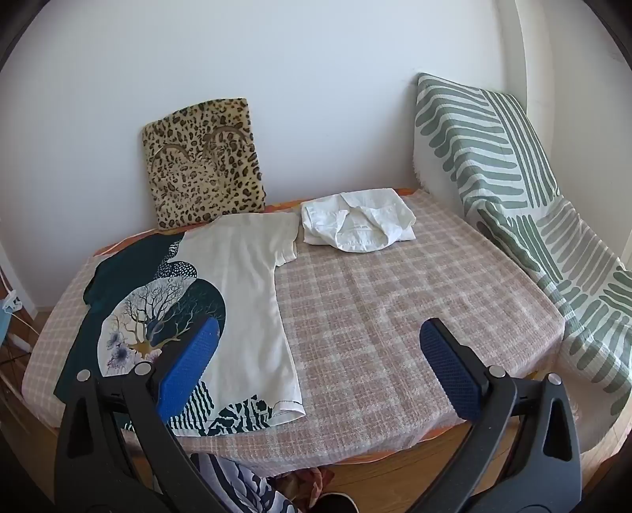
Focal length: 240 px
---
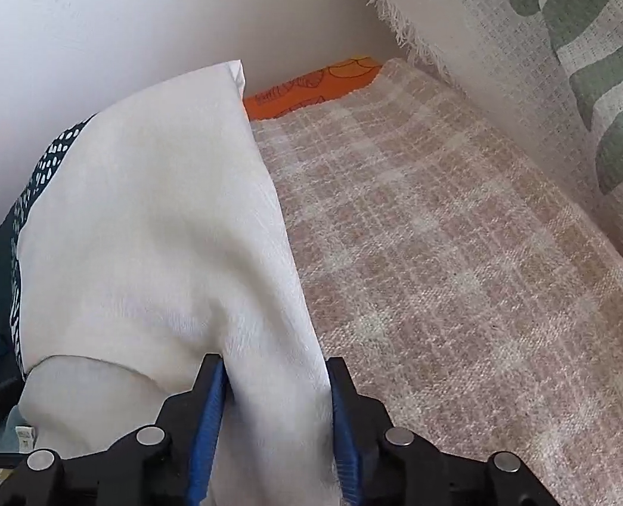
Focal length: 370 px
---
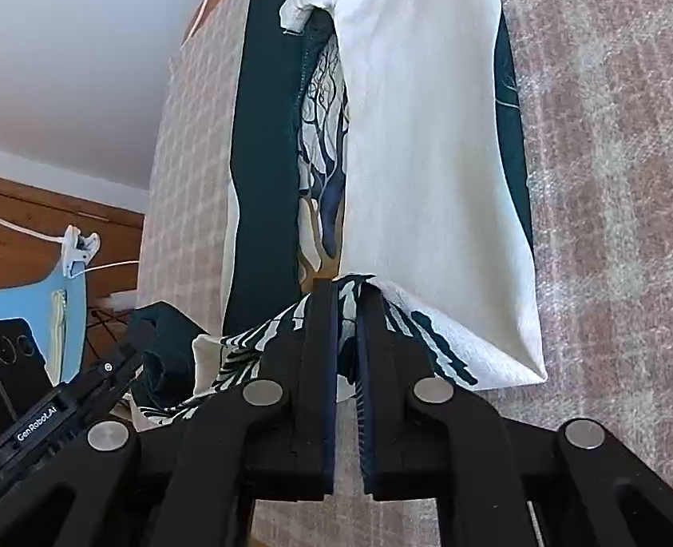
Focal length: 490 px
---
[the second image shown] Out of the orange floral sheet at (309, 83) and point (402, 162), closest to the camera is point (402, 162).
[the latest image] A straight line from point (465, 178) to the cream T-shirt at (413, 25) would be 9.2 centimetres long.
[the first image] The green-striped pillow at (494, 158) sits 58.7 centimetres from the camera.
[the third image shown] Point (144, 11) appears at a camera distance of 81.0 centimetres.
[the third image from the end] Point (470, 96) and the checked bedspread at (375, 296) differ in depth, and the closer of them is the checked bedspread at (375, 296).
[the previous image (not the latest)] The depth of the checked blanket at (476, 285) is 14.4 centimetres.
